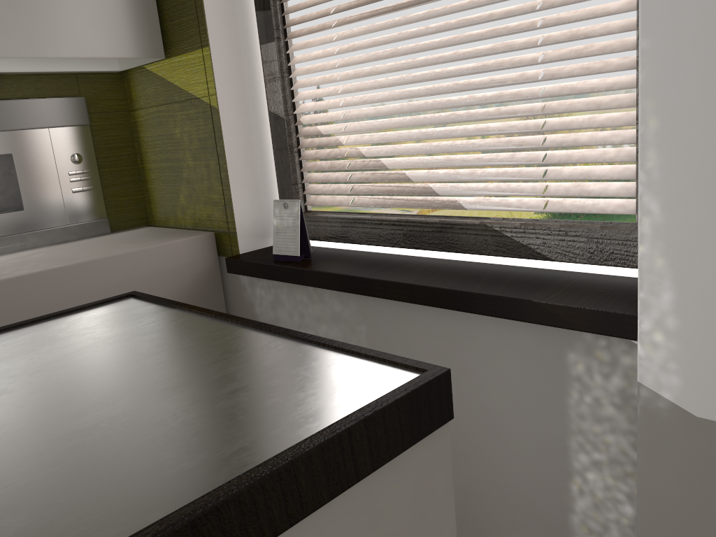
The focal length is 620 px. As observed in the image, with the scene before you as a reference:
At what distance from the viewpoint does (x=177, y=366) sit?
696 mm

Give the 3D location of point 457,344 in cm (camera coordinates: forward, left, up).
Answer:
(140, -23, -17)

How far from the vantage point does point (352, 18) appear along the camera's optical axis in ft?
5.43

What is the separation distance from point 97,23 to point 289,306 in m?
0.98

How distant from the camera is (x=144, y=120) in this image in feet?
7.05

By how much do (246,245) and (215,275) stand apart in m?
0.15

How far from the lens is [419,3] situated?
149cm

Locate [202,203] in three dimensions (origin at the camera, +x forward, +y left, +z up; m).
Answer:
(2.01, 0.50, 0.21)

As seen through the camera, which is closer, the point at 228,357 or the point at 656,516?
the point at 228,357

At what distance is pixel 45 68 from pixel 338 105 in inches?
36.5

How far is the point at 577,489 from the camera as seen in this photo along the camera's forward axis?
4.17 ft

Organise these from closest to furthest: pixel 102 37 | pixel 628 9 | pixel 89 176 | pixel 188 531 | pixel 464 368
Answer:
pixel 188 531, pixel 628 9, pixel 464 368, pixel 102 37, pixel 89 176

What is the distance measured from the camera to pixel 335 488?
502mm

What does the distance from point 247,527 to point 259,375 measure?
220 millimetres

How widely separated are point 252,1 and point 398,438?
1.68m

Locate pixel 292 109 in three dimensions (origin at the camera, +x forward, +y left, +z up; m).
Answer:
(1.90, 0.20, 0.49)

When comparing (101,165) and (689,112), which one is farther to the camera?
(101,165)

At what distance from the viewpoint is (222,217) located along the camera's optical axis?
1.95m

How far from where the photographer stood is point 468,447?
4.77 feet

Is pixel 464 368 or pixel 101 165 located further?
pixel 101 165

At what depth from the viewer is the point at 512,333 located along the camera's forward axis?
1.29 m

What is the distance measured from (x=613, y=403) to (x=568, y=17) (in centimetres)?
77

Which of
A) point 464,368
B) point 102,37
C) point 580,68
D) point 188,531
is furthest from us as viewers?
point 102,37
